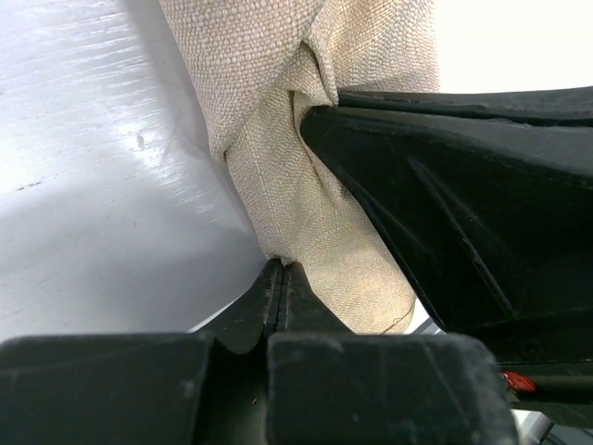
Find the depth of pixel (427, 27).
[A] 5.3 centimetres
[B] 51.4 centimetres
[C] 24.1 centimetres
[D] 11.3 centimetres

D

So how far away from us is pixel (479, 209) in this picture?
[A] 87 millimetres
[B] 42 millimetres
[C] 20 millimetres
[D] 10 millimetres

A

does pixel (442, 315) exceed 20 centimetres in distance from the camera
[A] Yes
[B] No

B

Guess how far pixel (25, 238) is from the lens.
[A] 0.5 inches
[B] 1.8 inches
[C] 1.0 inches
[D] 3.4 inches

D

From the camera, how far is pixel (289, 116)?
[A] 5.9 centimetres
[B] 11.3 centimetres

B

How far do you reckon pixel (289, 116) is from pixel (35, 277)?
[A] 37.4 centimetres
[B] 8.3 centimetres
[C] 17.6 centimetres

B

